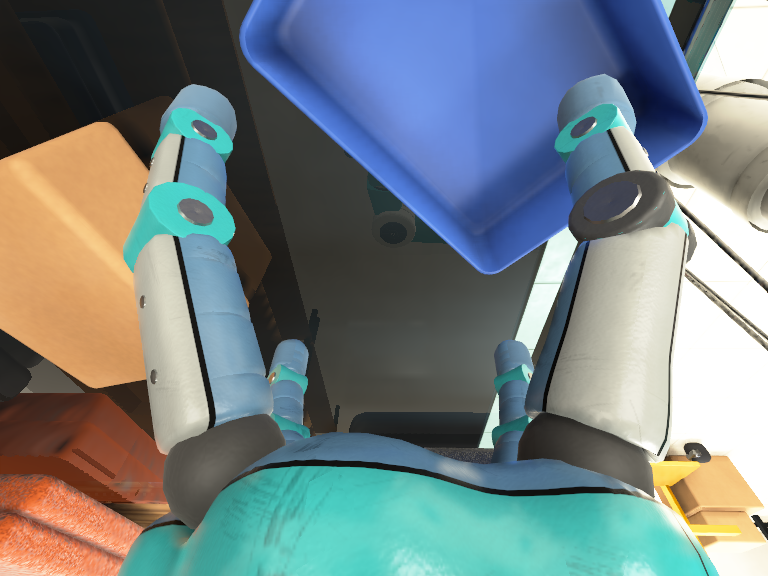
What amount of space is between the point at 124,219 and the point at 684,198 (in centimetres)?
158.0

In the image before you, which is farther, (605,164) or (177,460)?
(605,164)

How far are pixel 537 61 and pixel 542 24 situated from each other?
0.057ft

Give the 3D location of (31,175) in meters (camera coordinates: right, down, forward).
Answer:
(-0.183, -0.058, 0.174)

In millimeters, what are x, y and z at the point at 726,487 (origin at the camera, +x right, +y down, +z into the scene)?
(2353, 1371, 2297)

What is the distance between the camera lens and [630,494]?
1.36 inches

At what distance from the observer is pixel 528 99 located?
0.211 metres

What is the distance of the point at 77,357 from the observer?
0.270 metres

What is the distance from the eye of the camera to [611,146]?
6.6 cm

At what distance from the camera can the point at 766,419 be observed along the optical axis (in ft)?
6.961

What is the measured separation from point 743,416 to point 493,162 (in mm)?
3013

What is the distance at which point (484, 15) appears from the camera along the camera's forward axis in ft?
0.605

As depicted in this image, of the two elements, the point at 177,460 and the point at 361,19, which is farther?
the point at 361,19

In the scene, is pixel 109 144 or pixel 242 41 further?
pixel 109 144

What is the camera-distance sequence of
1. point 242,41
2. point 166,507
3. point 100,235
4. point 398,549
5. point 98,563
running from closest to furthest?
point 398,549
point 242,41
point 100,235
point 98,563
point 166,507

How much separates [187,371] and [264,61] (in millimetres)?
175

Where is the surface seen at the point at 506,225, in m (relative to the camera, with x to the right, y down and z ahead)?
(0.093, -0.048, 0.254)

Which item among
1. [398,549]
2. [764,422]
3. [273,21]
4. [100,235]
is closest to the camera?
[398,549]

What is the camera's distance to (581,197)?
0.063 m

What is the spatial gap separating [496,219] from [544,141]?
6.2 cm

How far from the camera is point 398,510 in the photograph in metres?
0.029

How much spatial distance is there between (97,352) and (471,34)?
1.139 ft

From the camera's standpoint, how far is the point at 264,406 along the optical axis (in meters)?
0.050
